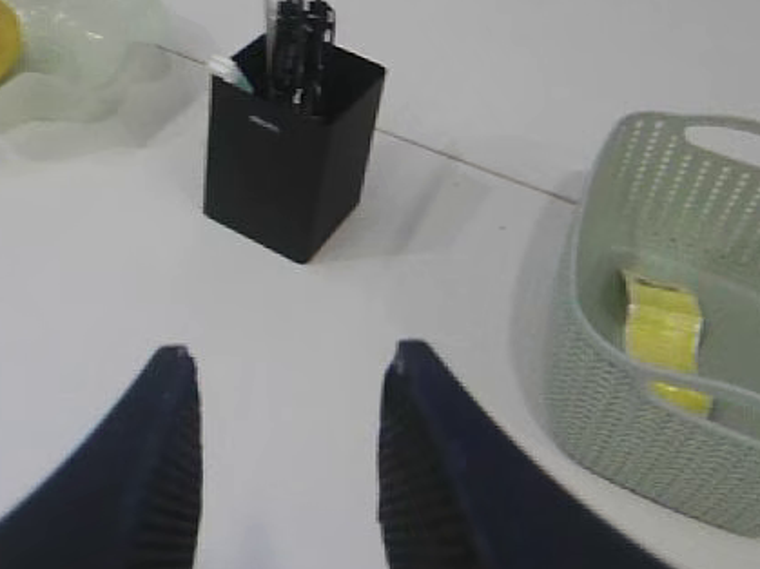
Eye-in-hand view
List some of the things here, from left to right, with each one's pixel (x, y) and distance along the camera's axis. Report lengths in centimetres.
black pen holder: [282, 178], 48.3 cm
yellow sponge: [664, 323], 48.9 cm

